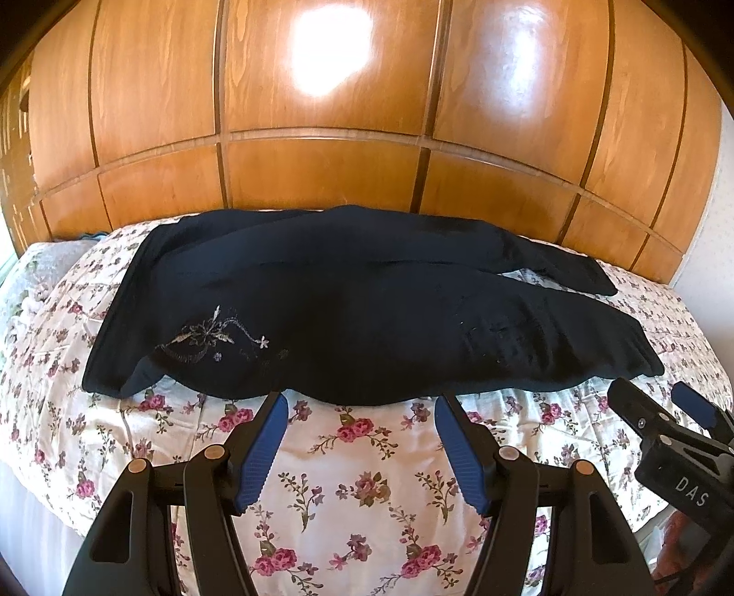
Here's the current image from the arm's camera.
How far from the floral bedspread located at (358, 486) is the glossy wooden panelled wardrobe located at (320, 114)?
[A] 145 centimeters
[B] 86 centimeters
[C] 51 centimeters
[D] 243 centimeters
[C]
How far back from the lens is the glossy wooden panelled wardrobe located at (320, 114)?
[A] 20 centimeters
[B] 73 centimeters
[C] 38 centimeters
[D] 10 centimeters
[C]
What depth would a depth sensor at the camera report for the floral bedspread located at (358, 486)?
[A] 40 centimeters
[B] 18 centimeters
[B]
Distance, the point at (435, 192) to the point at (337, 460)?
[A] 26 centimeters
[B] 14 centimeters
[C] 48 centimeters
[C]
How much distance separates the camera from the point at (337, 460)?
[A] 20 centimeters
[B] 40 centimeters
[A]
